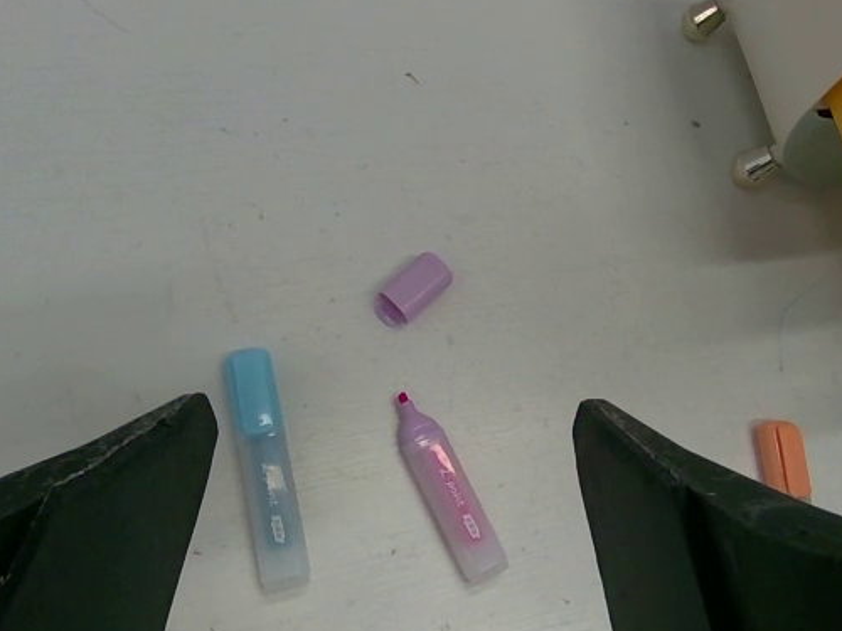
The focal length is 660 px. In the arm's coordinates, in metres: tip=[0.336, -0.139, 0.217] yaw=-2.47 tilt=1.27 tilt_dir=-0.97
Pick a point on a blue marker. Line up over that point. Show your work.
Blue marker: pixel (277, 525)
Spot straight below the gripper: (312, 514)
Offset right in the picture ~ -0.017 m
Offset up in the picture ~ -0.007 m
Picture right, in the arm's axes = (cos(yaw), sin(yaw)) = (cos(-2.47), sin(-2.47)) = (-0.783, -0.622)
Picture up, in the arm's axes = (-sin(yaw), cos(yaw)) = (0.622, -0.783)
Move = offset right * picture right + offset up * picture up = -0.017 * (-0.783, -0.622) + (-0.007) * (0.622, -0.783) = (0.009, 0.016) m
New position = tip + move = (0.336, -0.139) + (0.009, 0.016) = (0.345, -0.123) m
Distance to move = sqrt(0.009**2 + 0.016**2) = 0.018 m
Lined up before moving (within 0.02 m)? 0.018 < 0.02, so yes
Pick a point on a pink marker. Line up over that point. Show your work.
Pink marker: pixel (430, 456)
Spot straight below the gripper: (312, 514)
Offset right in the picture ~ 0.057 m
Offset up in the picture ~ 0.030 m
Picture right, in the arm's axes = (cos(yaw), sin(yaw)) = (cos(-2.47), sin(-2.47)) = (-0.783, -0.622)
Picture up, in the arm's axes = (-sin(yaw), cos(yaw)) = (0.622, -0.783)
Move = offset right * picture right + offset up * picture up = 0.057 * (-0.783, -0.622) + 0.030 * (0.622, -0.783) = (-0.026, -0.059) m
New position = tip + move = (0.336, -0.139) + (-0.026, -0.059) = (0.310, -0.198) m
Distance to move = sqrt((-0.026)**2 + (-0.059)**2) = 0.064 m
Lined up before moving (within 0.02 m)? 0.064 >= 0.02, so no
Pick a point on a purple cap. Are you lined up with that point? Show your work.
Purple cap: pixel (425, 280)
Spot straight below the gripper: (312, 514)
Offset right in the picture ~ 0.052 m
Offset up in the picture ~ 0.125 m
Picture right, in the arm's axes = (cos(yaw), sin(yaw)) = (cos(-2.47), sin(-2.47)) = (-0.783, -0.622)
Picture up, in the arm's axes = (-sin(yaw), cos(yaw)) = (0.622, -0.783)
Move = offset right * picture right + offset up * picture up = 0.052 * (-0.783, -0.622) + 0.125 * (0.622, -0.783) = (0.037, -0.130) m
New position = tip + move = (0.336, -0.139) + (0.037, -0.130) = (0.373, -0.269) m
Distance to move = sqrt(0.037**2 + (-0.130)**2) = 0.135 m
Lined up (within 0.02 m)? 0.135 >= 0.02, so no
